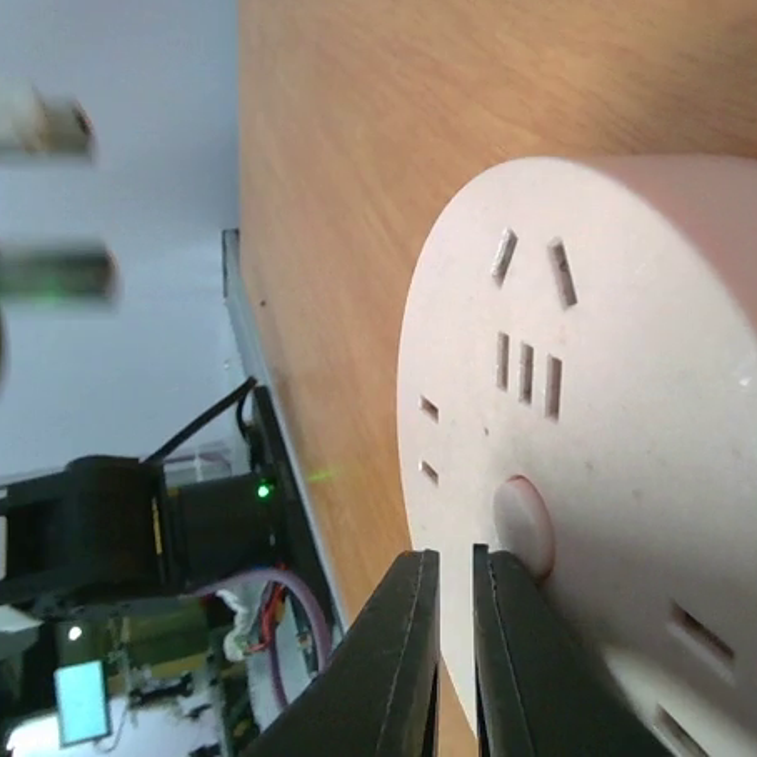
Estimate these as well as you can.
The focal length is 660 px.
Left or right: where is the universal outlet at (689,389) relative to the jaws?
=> right
